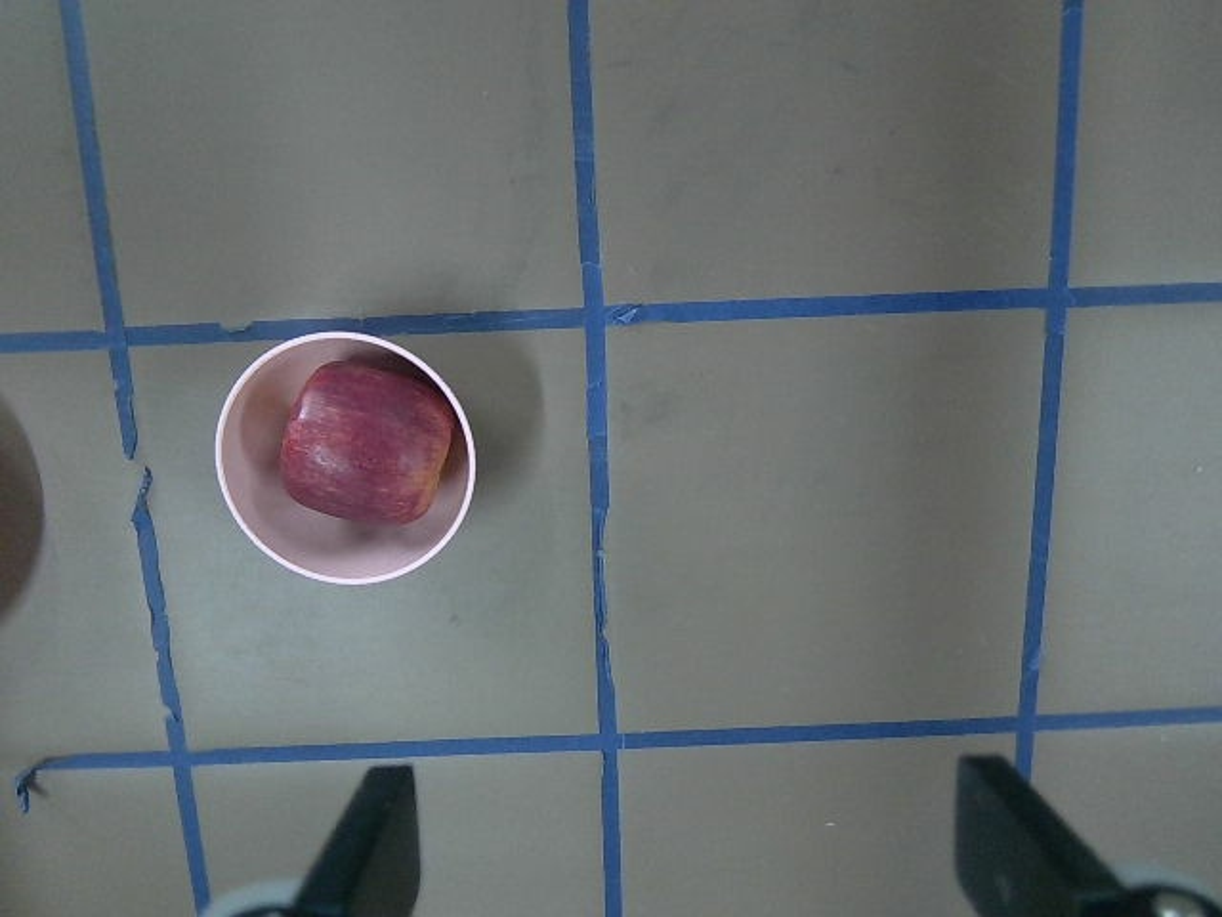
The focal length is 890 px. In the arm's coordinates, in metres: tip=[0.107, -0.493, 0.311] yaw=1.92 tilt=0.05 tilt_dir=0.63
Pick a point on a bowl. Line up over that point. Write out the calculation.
Bowl: at (329, 549)
Going straight down, the gripper lands at: (634, 483)
Error right in the picture ≈ -0.151 m
Error up in the picture ≈ -0.022 m
Picture right, in the arm's axes = (cos(yaw), sin(yaw)) = (cos(1.92), sin(1.92)) = (-0.342, 0.940)
Picture up, in the arm's axes = (-sin(yaw), cos(yaw)) = (-0.940, -0.342)
Move = error right × picture right + error up × picture up = -0.151 × (-0.342, 0.940) + (-0.022) × (-0.940, -0.342) = (0.072, -0.134) m
Target = tip + move = (0.107, -0.493) + (0.072, -0.134) = (0.179, -0.627) m
Distance to move = √(0.072² + (-0.134)²) = 0.152 m
Lined up before the move (within 0.02 m)? 0.152 ≥ 0.02, so no
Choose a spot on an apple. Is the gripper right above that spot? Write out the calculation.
Apple: at (371, 430)
Going straight down, the gripper lands at: (634, 483)
Error right in the picture ≈ -0.119 m
Error up in the picture ≈ 0.038 m
Picture right, in the arm's axes = (cos(yaw), sin(yaw)) = (cos(1.92), sin(1.92)) = (-0.342, 0.940)
Picture up, in the arm's axes = (-sin(yaw), cos(yaw)) = (-0.940, -0.342)
Move = error right × picture right + error up × picture up = -0.119 × (-0.342, 0.940) + 0.038 × (-0.940, -0.342) = (0.005, -0.125) m
Target = tip + move = (0.107, -0.493) + (0.005, -0.125) = (0.112, -0.618) m
Distance to move = √(0.005² + (-0.125)²) = 0.125 m
Lined up (within 0.02 m)? 0.125 ≥ 0.02, so no
